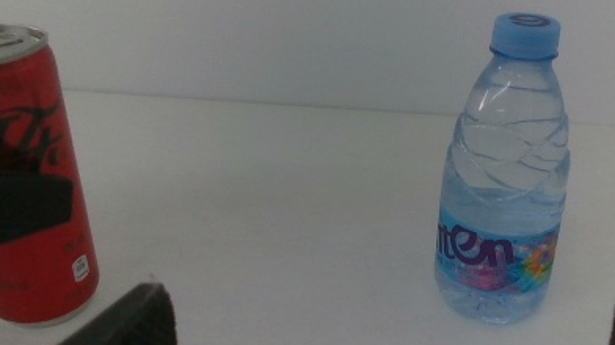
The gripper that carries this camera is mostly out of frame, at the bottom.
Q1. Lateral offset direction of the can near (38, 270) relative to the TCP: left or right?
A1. left

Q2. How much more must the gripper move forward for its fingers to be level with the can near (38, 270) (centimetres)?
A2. 21.4 centimetres

